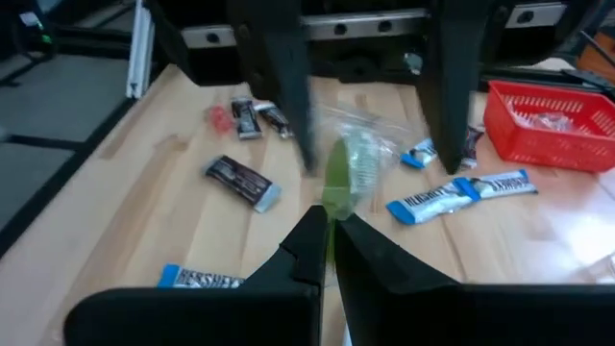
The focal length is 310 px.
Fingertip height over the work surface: 14.5 cm
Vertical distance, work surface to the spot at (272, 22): 19.3 cm
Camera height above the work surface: 23.1 cm
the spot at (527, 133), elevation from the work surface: 4.7 cm
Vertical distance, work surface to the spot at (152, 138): 0.0 cm
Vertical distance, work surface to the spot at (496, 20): 19.8 cm
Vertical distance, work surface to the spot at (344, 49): 17.4 cm
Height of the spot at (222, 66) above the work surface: 15.7 cm
